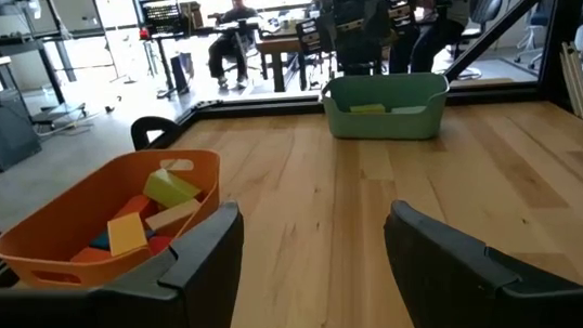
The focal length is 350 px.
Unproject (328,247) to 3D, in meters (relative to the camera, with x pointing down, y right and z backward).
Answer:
(0.077, 0.034, -0.324)

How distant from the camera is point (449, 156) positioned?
434 millimetres

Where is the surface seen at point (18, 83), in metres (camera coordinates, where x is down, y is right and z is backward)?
(-0.774, -2.630, -3.260)

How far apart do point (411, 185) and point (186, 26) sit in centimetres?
295.5

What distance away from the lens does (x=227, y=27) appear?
9.367 ft

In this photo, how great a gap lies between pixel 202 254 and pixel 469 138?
471mm

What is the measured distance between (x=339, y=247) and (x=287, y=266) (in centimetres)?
5.1

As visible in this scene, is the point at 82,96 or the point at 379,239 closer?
the point at 379,239

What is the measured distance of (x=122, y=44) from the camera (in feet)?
10.29

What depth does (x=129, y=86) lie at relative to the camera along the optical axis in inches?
136.72

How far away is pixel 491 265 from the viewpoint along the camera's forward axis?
67 mm

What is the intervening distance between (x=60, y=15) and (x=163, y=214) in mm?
3387

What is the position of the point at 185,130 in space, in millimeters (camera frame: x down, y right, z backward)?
(-62, -194, -636)

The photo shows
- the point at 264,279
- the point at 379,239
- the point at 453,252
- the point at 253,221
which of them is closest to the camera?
the point at 453,252

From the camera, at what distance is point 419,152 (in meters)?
0.45

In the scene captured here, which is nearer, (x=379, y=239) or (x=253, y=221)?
(x=379, y=239)

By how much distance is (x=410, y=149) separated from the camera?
459 millimetres

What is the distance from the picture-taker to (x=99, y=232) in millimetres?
381

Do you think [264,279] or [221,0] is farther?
[221,0]

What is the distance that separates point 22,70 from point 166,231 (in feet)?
12.69

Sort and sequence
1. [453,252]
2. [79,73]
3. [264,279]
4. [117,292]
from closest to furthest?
[117,292], [453,252], [264,279], [79,73]

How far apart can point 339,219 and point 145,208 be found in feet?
0.70

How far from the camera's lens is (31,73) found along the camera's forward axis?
127.17 inches
